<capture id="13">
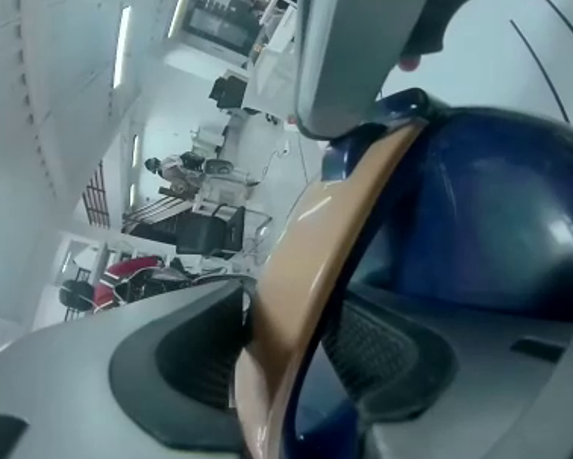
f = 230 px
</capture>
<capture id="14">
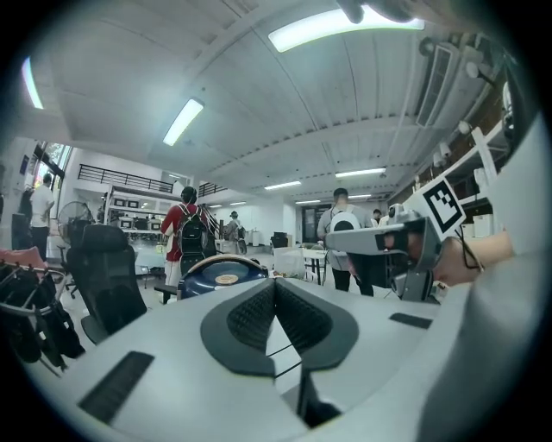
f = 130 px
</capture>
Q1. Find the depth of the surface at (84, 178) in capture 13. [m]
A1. 2.88

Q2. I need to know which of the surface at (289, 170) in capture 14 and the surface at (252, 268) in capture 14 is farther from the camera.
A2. surface at (289, 170) in capture 14

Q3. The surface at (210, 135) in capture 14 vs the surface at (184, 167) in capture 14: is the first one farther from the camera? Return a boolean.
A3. false

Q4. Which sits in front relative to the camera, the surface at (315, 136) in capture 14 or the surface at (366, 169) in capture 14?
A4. surface at (315, 136) in capture 14

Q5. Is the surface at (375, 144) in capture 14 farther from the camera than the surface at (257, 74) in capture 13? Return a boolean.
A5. true

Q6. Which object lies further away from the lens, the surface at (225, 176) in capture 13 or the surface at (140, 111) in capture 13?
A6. surface at (140, 111) in capture 13

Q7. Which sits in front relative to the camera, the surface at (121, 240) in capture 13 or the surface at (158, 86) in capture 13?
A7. surface at (121, 240) in capture 13

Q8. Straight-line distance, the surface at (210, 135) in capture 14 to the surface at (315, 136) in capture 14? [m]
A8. 1.95

